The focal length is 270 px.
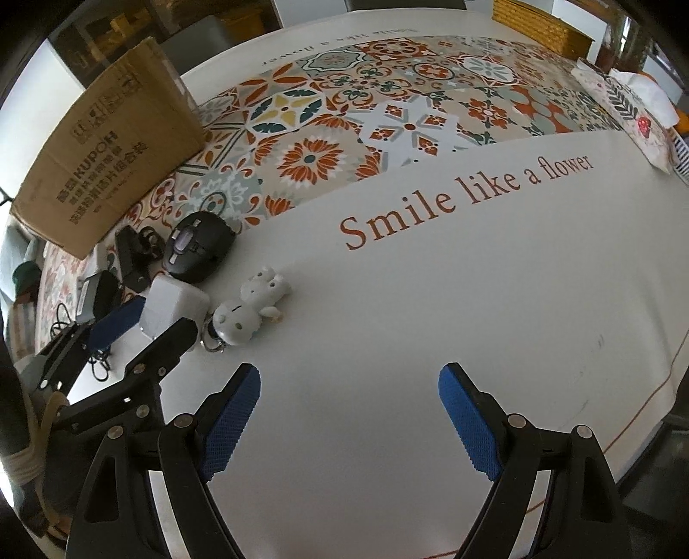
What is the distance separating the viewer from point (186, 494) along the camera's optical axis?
0.041 m

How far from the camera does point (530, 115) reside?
0.184 meters

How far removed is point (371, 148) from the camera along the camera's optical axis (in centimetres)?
18.8

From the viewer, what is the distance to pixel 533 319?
0.136 metres

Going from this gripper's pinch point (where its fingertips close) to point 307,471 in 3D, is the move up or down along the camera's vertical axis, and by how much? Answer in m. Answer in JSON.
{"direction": "down", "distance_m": 0.067}

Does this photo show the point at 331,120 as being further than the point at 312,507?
Yes

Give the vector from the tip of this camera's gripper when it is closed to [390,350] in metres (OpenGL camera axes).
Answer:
(0.022, 0.006, -0.016)

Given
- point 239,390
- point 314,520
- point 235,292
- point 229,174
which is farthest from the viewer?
point 229,174

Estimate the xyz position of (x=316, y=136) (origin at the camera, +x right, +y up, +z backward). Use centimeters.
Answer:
(-2.8, 14.0, -20.1)

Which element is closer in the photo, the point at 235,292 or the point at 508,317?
the point at 508,317

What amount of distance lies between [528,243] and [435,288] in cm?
7.9

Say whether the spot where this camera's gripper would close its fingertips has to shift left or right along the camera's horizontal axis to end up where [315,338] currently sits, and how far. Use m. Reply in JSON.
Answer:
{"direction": "left", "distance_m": 0.020}

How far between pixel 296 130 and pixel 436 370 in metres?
0.229

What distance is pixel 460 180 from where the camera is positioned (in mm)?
170

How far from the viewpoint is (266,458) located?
0.136m

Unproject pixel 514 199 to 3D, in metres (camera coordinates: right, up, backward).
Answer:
(0.123, 0.072, -0.160)

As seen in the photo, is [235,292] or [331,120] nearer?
[235,292]

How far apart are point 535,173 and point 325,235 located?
7.14 inches

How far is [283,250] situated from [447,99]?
0.726ft

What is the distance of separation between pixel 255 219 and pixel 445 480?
0.216m

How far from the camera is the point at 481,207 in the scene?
161mm

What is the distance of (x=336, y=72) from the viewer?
0.784 feet

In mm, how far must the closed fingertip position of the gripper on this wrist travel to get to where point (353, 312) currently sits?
37

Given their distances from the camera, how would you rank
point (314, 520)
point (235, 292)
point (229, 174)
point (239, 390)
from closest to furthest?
point (239, 390)
point (314, 520)
point (235, 292)
point (229, 174)

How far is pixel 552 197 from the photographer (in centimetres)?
15.6

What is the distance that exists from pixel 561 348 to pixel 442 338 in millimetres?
86

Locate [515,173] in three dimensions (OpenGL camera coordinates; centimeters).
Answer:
(13.4, 9.8, -16.5)
